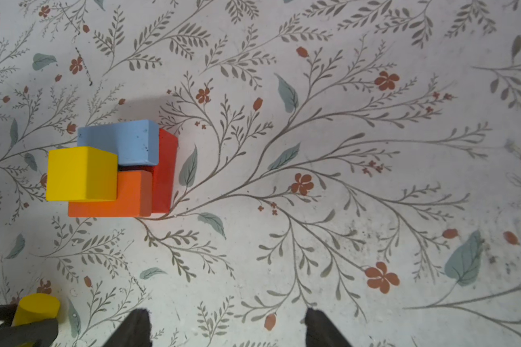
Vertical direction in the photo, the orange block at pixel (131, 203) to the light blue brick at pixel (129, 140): up.
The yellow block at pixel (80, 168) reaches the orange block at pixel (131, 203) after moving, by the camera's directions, 0.9 inches to the right, 0.9 inches down and 0.9 inches forward.
